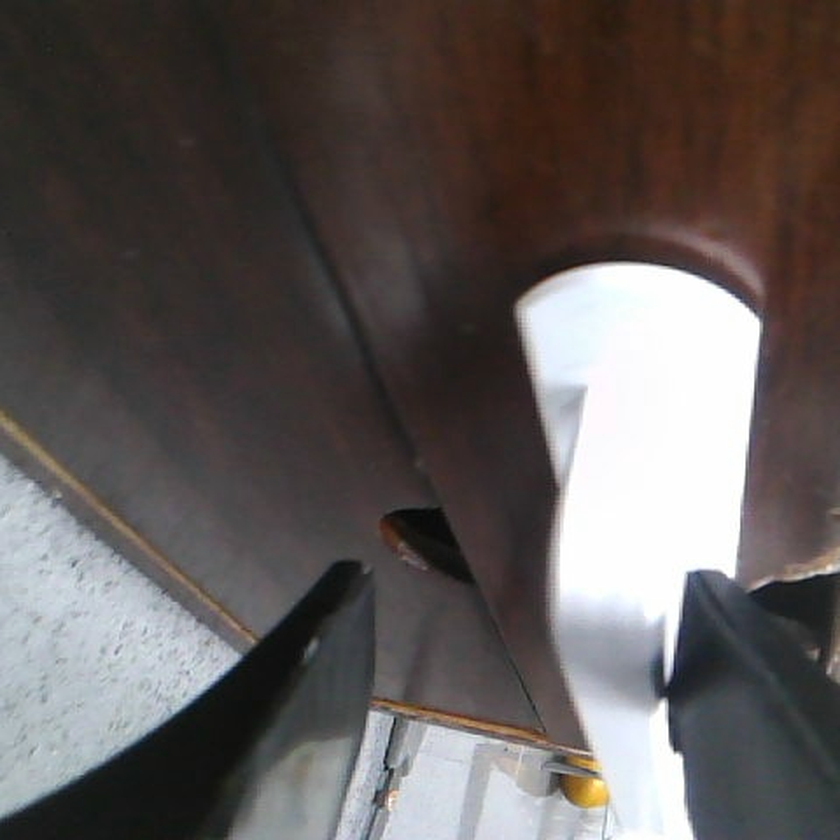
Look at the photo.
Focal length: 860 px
| the long white cutout from fingertips, gripper axes | 15mm right, then 36mm up, then 10mm forward |
